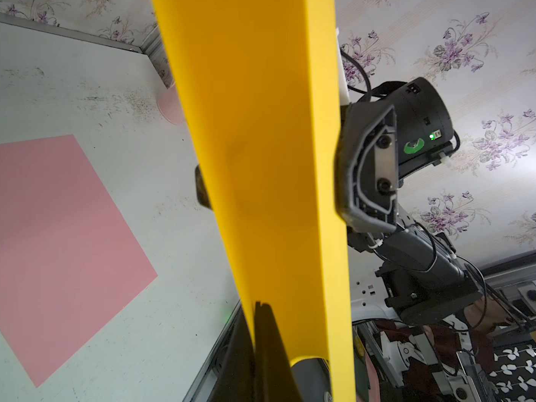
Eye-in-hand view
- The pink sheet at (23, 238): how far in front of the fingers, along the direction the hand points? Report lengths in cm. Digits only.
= 21.4
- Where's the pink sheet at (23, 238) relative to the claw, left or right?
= left
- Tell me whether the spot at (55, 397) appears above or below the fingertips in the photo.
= below
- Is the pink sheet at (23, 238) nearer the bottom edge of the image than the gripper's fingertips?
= no
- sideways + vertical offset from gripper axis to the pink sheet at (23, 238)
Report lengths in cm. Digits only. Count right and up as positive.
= -32.4, -14.9
